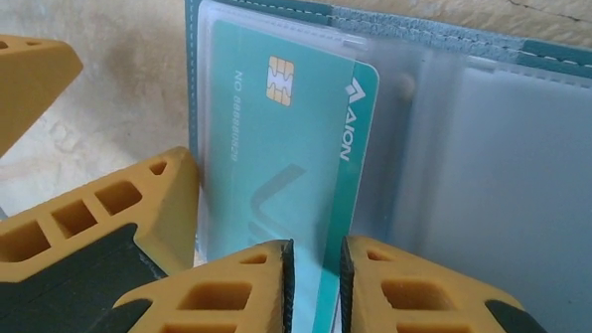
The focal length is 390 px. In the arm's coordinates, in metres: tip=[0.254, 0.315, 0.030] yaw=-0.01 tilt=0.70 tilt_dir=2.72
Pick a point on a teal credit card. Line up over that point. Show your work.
Teal credit card: at (292, 103)
Spot straight below the gripper: (330, 246)
Error right in the picture ≈ -0.011 m
Error up in the picture ≈ 0.035 m
Picture right, in the arm's axes = (cos(yaw), sin(yaw)) = (cos(-0.01), sin(-0.01)) = (1.000, -0.010)
Picture up, in the arm's axes = (-sin(yaw), cos(yaw)) = (0.010, 1.000)
Move = error right × picture right + error up × picture up = -0.011 × (1.000, -0.010) + 0.035 × (0.010, 1.000) = (-0.011, 0.035) m
New position = tip + move = (0.254, 0.315) + (-0.011, 0.035) = (0.243, 0.350) m
Length of the move = √((-0.011)² + 0.035²) = 0.037 m
Lined up to begin with (within 0.02 m)? 0.037 ≥ 0.02, so no
